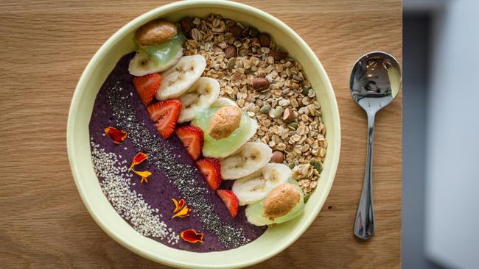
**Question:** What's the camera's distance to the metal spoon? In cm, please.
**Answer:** 65.4 centimetres

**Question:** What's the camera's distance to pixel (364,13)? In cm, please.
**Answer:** 65.6 centimetres

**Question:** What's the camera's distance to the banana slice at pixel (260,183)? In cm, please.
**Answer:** 64.7 centimetres

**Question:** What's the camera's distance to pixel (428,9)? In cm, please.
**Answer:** 75.7 centimetres

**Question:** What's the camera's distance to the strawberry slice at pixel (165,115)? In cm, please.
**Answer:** 64.4 centimetres

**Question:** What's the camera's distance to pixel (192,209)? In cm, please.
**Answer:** 65.4 centimetres

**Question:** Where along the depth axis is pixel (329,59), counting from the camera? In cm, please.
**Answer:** 65.7 centimetres

